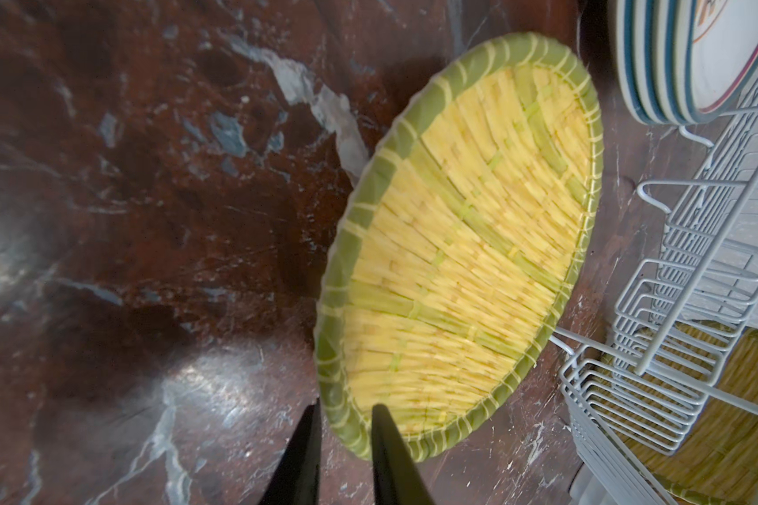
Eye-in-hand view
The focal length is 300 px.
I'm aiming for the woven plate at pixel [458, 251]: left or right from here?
right

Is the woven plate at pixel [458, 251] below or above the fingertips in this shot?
above

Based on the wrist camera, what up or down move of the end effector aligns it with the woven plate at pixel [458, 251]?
27 mm up

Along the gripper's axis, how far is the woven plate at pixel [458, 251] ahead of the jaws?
59 mm

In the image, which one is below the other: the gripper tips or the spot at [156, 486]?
the spot at [156, 486]

